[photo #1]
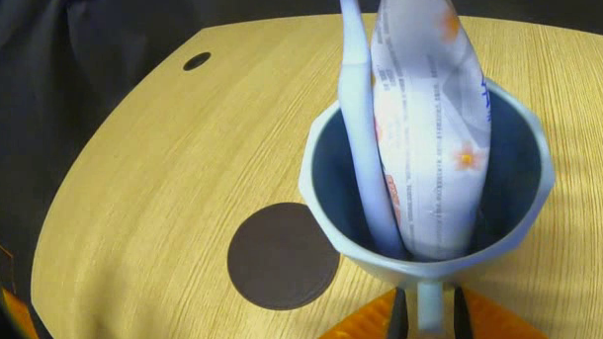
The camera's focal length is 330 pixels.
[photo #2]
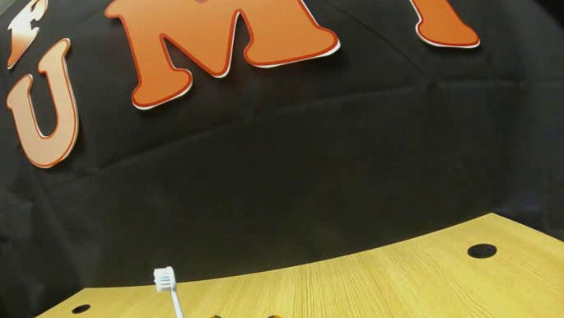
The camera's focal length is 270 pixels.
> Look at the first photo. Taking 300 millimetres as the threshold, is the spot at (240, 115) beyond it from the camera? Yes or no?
yes
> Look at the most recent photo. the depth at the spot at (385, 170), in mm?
Roughly 454 millimetres from the viewpoint.
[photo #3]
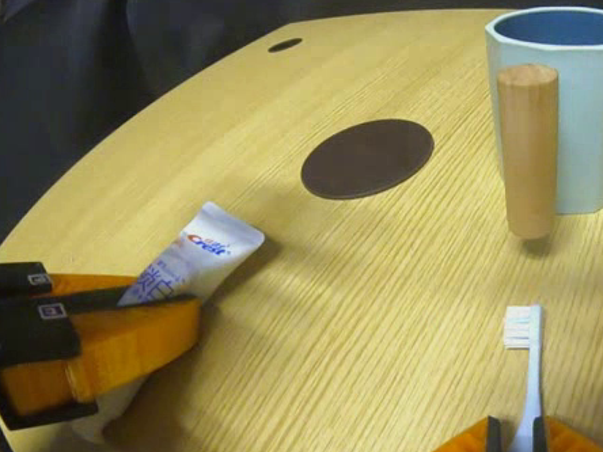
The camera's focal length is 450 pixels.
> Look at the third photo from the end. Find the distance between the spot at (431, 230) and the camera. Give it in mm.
It's about 100 millimetres away.
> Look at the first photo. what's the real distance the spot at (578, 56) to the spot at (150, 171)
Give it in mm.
I'd say 542 millimetres.
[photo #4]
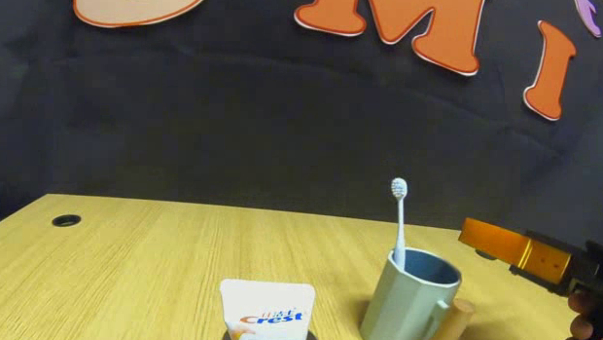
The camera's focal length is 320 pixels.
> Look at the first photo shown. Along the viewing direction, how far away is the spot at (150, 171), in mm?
Approximately 355 millimetres.
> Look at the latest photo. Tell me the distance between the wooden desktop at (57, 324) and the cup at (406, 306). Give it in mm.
Around 398 millimetres, point to point.
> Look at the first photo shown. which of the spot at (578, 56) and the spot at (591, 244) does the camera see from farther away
The spot at (578, 56), I'd say.
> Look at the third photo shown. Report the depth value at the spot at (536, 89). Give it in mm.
It's about 126 millimetres away.
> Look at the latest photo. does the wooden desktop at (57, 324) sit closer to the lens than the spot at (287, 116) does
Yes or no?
yes
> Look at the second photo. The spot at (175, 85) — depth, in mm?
I'd estimate 427 millimetres.
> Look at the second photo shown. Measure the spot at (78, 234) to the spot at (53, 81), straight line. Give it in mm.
~445 millimetres
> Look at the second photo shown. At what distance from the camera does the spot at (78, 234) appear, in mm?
About 499 millimetres from the camera.
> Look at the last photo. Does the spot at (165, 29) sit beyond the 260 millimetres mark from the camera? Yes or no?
yes
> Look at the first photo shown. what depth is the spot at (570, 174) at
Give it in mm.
It's roughly 180 millimetres from the lens.
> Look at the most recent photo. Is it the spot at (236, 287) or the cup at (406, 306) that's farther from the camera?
That's the cup at (406, 306).
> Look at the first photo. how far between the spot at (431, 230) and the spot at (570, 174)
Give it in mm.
That's roughly 178 millimetres.
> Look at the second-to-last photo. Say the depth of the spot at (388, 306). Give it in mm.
202 millimetres.
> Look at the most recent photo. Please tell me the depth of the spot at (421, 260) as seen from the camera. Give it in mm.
Maybe 341 millimetres.
